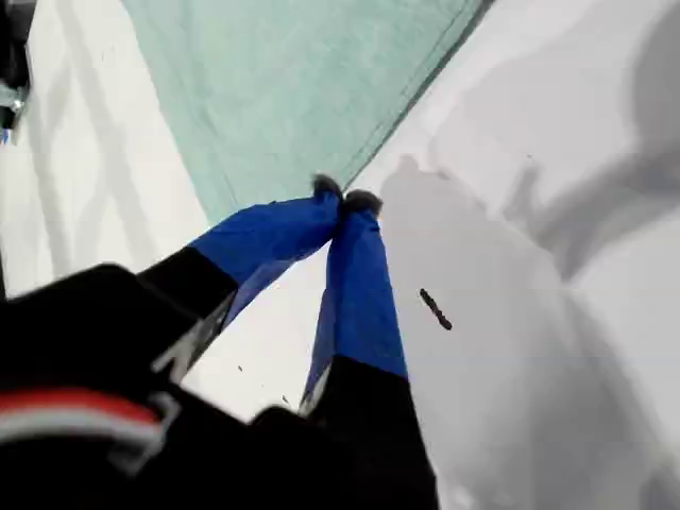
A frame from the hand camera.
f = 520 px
Compute the depth of the point at (672, 372) in camera coordinates. (in cm) Round it. Return JSON.
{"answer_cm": 12}
Which one's further back, the point at (430, 380) or the point at (596, 236)? Return JSON.
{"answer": "point at (430, 380)"}
how far apart the point at (677, 424) and the point at (619, 292)
(in cm) Round it. Return JSON.
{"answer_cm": 3}
